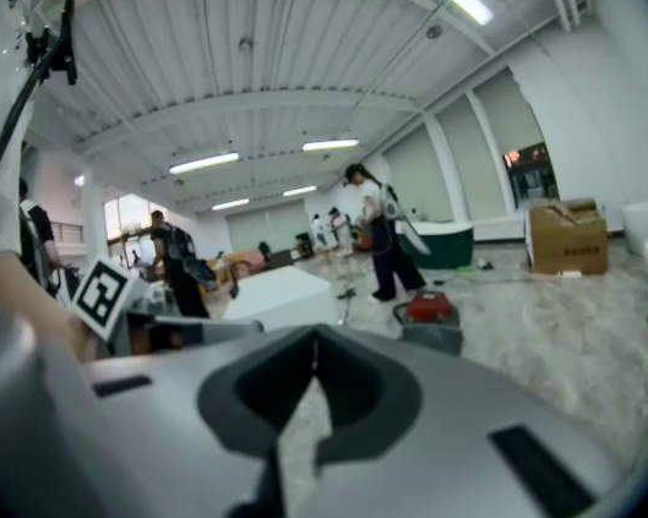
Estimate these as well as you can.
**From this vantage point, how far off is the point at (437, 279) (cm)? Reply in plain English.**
The point at (437, 279) lies at roughly 212cm from the camera.

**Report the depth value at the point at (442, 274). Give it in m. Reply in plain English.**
In camera coordinates, the point at (442, 274) has a depth of 2.21m.

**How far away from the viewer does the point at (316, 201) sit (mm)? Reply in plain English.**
In this image, the depth of the point at (316, 201) is roughly 5161mm.

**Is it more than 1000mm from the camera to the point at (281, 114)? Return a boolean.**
True

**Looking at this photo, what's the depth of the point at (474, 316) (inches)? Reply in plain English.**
The distance between the lens and the point at (474, 316) is 49in.

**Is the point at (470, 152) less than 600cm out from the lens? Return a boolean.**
True

